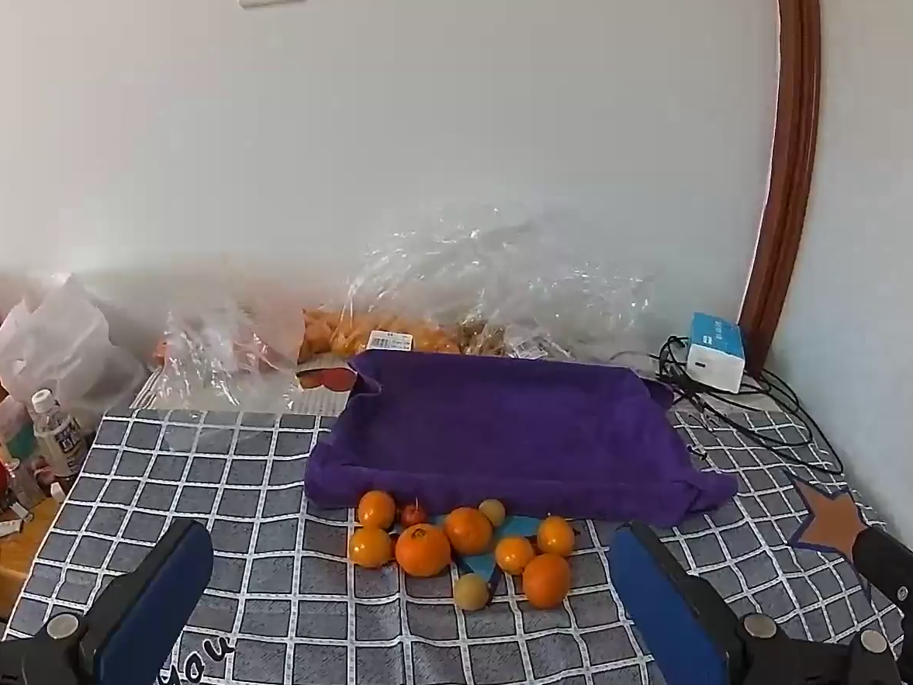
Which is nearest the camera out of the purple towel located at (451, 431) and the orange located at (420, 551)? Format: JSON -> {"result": "orange"}
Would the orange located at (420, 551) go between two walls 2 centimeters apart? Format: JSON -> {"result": false}
